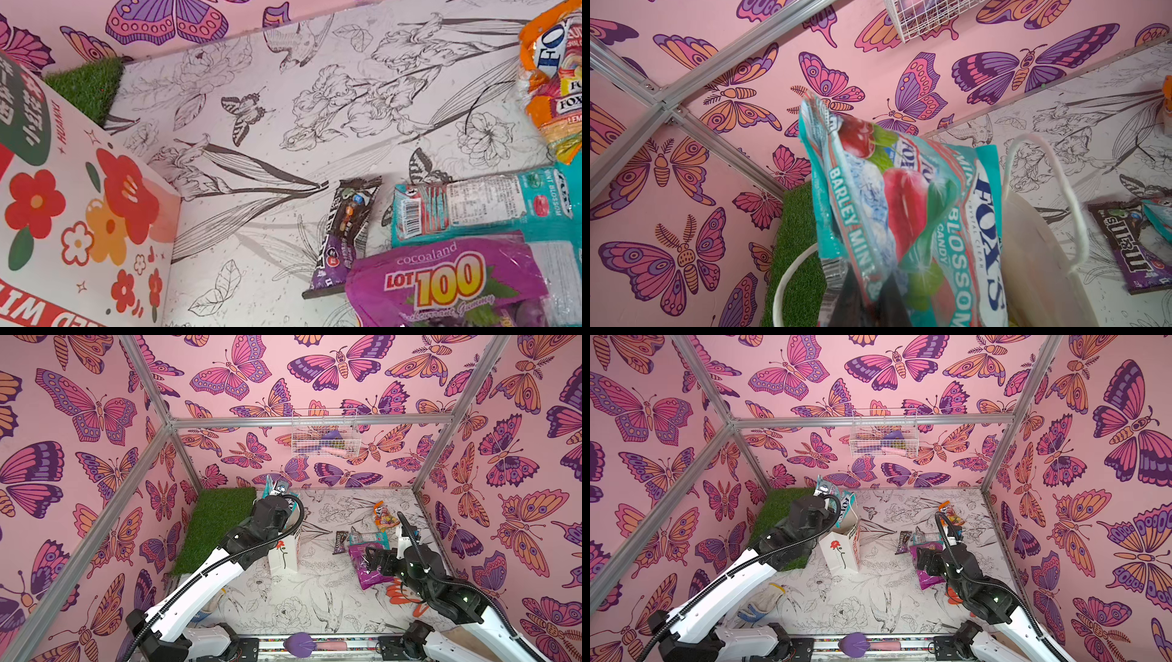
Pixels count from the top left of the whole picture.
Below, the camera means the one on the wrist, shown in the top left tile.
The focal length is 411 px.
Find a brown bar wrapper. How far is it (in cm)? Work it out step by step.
Location: (345, 230)
Endpoints: (322, 294), (362, 180)
Size in the image = √((362 - 322)² + (294 - 180)²) = 121 px
True size ≈ 10.9 cm
Distance from the camera = focal length × true size / size in the image = 411 × 10.9 / 121 = 37.0 cm
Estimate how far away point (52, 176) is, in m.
0.307
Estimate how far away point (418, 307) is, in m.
0.270
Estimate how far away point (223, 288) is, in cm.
43.1
